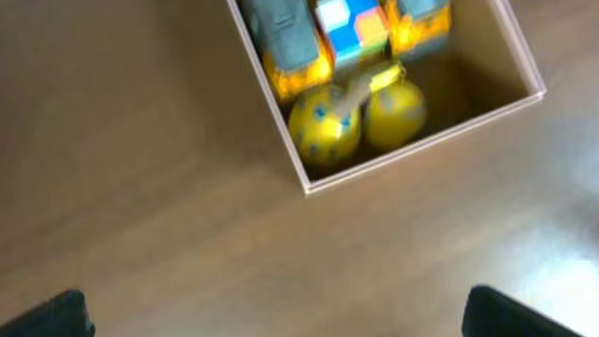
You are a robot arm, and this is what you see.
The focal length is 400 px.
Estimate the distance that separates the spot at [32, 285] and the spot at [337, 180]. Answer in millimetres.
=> 344
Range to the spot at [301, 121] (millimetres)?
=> 338
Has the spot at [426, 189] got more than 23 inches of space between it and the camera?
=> no
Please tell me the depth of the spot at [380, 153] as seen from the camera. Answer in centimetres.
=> 37.3
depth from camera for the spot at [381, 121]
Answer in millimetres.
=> 340
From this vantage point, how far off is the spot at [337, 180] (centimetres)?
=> 28.9
